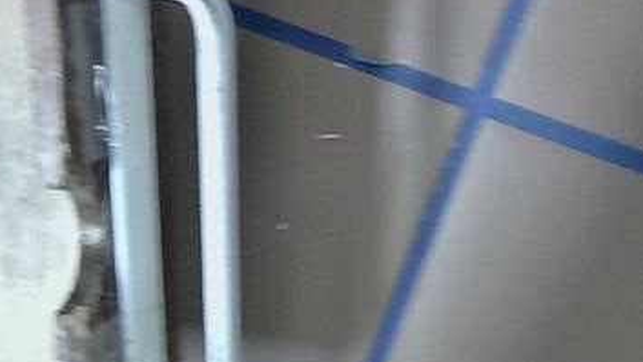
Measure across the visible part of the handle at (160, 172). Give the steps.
Physical size: about 3.9 cm
Opposite edges: (109, 175), (235, 168)
Apparent size = sqrt((235 - 109)^2 + (175 - 168)^2) = 126 px
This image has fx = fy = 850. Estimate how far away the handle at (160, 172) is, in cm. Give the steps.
Distance from the camera = focal length * physical size / apparent size = 850 * 3.9 / 126 = 26.3 cm
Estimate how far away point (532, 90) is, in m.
0.372
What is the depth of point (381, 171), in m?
0.403
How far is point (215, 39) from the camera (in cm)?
25.3
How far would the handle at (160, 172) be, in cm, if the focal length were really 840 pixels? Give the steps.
Distance from the camera = focal length * physical size / apparent size = 840 * 3.9 / 126 = 26.0 cm
